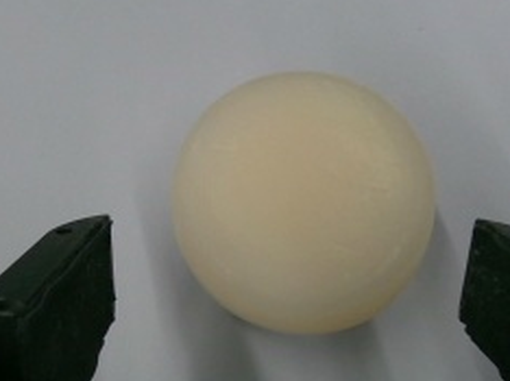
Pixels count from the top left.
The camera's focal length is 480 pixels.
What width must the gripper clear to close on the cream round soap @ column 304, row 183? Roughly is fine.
The breadth of the cream round soap @ column 304, row 183 is about 6 centimeters.
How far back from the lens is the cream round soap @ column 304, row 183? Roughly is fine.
The estimated depth of the cream round soap @ column 304, row 183 from the camera is 11 centimeters.
